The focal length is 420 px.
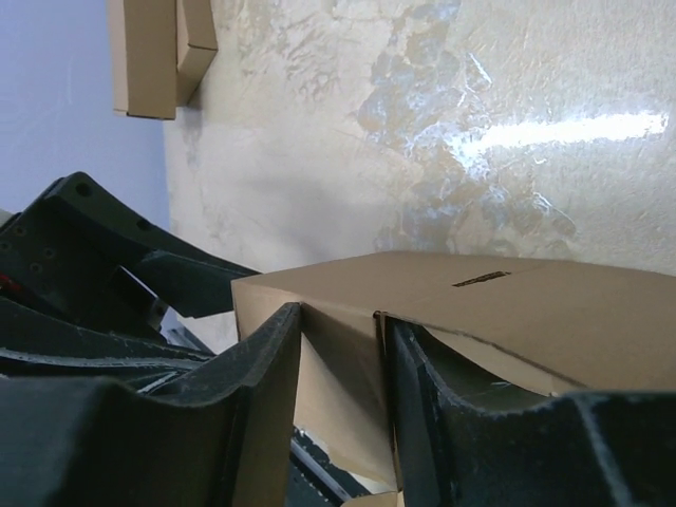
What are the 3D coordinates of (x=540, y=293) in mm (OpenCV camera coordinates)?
(64, 11, 136)

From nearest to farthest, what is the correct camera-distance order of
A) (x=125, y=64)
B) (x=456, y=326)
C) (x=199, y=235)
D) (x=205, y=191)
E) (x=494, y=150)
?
(x=456, y=326) < (x=494, y=150) < (x=125, y=64) < (x=205, y=191) < (x=199, y=235)

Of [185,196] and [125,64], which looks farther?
[185,196]

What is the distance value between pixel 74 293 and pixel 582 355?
0.217 meters

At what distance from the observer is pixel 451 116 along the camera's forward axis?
8.29 inches

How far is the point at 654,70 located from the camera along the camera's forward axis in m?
0.141

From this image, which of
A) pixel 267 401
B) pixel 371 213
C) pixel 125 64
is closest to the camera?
pixel 267 401

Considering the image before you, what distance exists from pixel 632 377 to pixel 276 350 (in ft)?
0.246

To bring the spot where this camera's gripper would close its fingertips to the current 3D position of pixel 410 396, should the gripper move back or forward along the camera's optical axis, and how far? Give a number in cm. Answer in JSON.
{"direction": "back", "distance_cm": 6.8}

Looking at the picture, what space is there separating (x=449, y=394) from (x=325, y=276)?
116 millimetres

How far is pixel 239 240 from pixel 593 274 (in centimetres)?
35.9

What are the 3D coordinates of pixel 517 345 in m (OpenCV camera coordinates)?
(0.041, 0.021, 0.099)

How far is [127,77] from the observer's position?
16.86 inches

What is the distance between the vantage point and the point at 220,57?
17.12 inches

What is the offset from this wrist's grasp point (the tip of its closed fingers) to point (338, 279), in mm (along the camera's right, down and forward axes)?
(-2, -10, 21)

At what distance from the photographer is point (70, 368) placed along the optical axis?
0.561 ft

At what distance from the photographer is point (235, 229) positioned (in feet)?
1.477

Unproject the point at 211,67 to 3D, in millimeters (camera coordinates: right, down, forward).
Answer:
(-149, -213, 456)

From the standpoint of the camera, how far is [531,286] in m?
0.143

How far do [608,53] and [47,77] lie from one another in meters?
0.680

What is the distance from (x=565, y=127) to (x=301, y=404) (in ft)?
0.499

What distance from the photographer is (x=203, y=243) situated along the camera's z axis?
542 millimetres

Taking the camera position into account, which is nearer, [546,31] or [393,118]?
[546,31]

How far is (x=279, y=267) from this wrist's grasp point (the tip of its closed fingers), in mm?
236

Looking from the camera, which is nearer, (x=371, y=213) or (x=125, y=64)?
(x=371, y=213)

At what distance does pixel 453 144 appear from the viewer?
0.212 meters

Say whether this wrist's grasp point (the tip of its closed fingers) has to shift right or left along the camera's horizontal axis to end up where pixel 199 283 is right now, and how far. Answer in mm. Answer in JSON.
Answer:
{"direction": "left", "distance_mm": 78}
